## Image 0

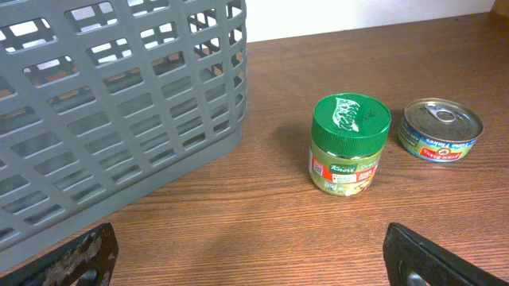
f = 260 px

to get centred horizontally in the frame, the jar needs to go left.
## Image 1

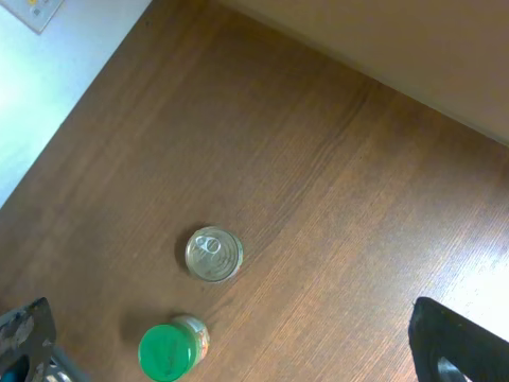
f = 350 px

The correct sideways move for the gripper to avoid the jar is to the right.
